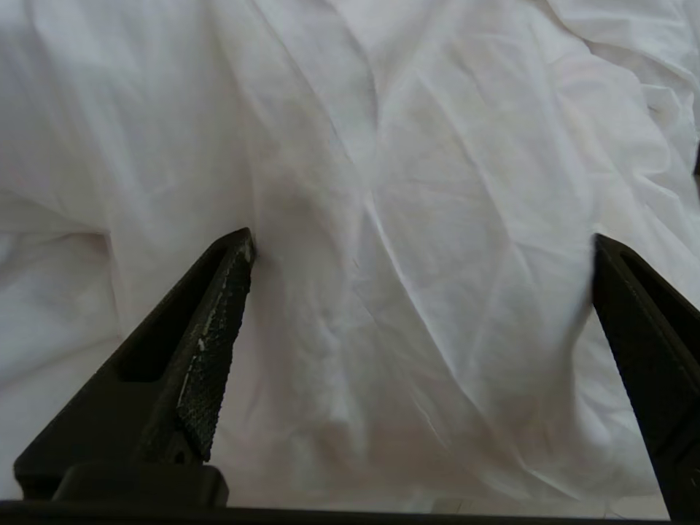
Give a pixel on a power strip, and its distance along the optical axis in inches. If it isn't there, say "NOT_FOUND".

NOT_FOUND

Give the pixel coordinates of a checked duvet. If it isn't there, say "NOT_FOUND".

NOT_FOUND

